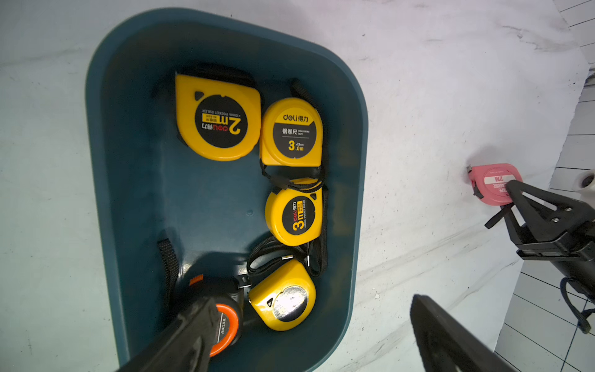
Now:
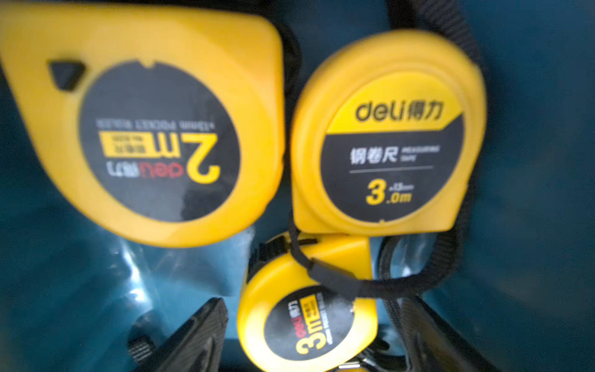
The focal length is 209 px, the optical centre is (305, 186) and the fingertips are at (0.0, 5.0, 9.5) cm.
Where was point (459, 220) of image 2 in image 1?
[322, 163]
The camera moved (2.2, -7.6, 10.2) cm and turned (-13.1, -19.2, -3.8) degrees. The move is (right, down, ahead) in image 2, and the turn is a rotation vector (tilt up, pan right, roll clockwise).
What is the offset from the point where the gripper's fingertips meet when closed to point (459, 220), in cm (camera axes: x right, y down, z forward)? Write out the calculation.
Match in image 1: (322, 163)
Lens distortion: small
Without the rotation = (322, 163) rotated by (13.1, 19.2, 3.8) degrees = (404, 111)
Disparity in y = 111 - 220 = -109 px
Pixels from centre = 111 - 186 = -75 px
Depth = (focal length × move down - pixels from centre × move ahead) / disparity = (209 × (-7.6) - (-75) × 10.2) / (-109) = (-1588.4 - (-765)) / (-109) = -823.4 / (-109) = 7.6 cm
Right of the camera = (x - centre x) × depth / focal length = (459 - 305) × 7.6 / 209 = 5.6 cm
Down from the camera = (y - centre y) × depth / focal length = (220 - 186) × 7.6 / 209 = 1.2 cm
From the fingertips = (right, down, depth) - fingertips = (5.6, 1.2, 7.6) - (0.0, 5.0, 9.5) = (5.6, -3.8, -1.9) cm
Would the fingertips close on that exact spot? no
